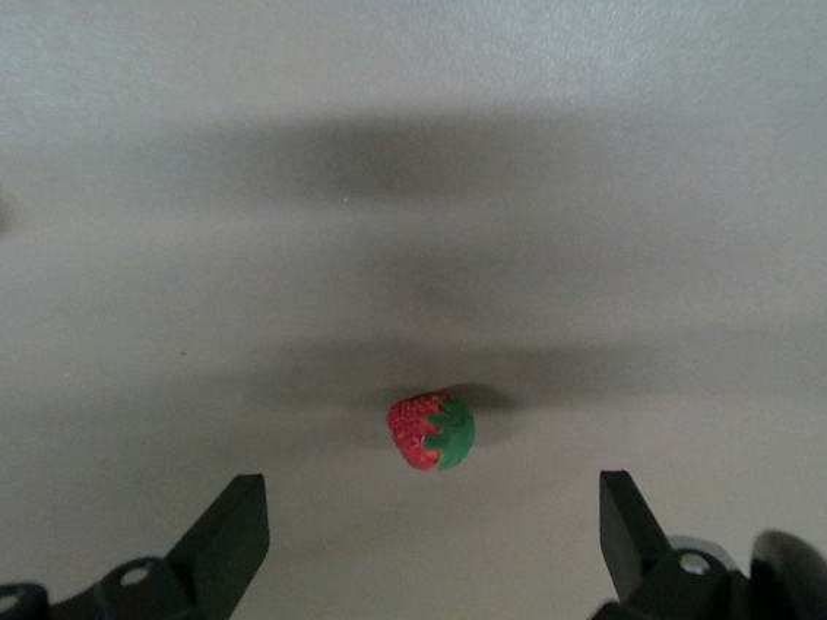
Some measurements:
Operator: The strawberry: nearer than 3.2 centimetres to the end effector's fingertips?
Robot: no
